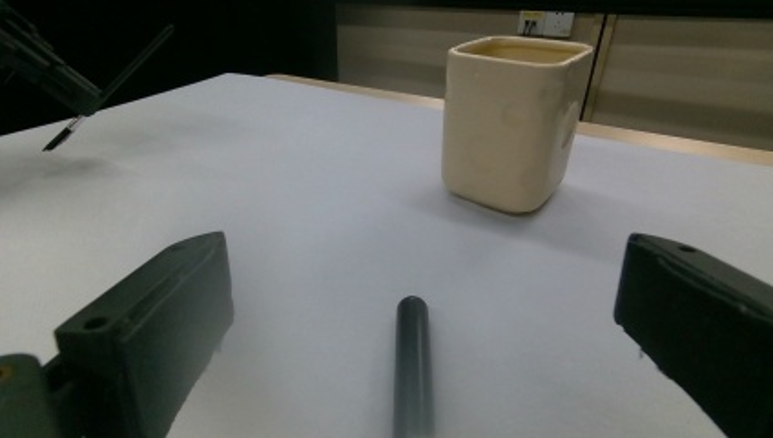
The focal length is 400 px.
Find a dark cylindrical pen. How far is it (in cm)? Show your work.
Position in the image: (414, 365)
Edges: (396, 366), (431, 366)
Span in pixels = 431 - 396 = 35 px
True span ≈ 1.5 cm
Distance = focal length * true span / span in pixels = 400 * 1.5 / 35 = 17.1 cm
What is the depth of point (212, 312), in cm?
7.8
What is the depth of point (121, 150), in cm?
41.9
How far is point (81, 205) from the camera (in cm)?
32.7
